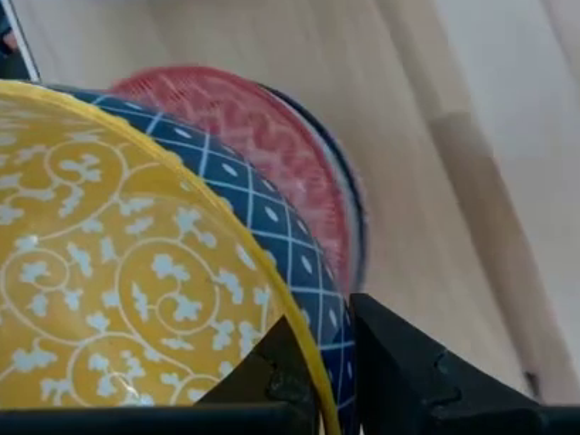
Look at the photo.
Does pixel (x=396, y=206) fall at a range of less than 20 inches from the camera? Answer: yep
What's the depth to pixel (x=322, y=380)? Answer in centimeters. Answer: 6.3 centimeters
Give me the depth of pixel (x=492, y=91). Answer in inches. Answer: 9.3 inches
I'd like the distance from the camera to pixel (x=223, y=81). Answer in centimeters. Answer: 14.7 centimeters
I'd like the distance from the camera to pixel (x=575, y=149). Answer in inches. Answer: 8.8 inches
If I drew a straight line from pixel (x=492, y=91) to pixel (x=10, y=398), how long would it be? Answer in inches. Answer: 9.6 inches
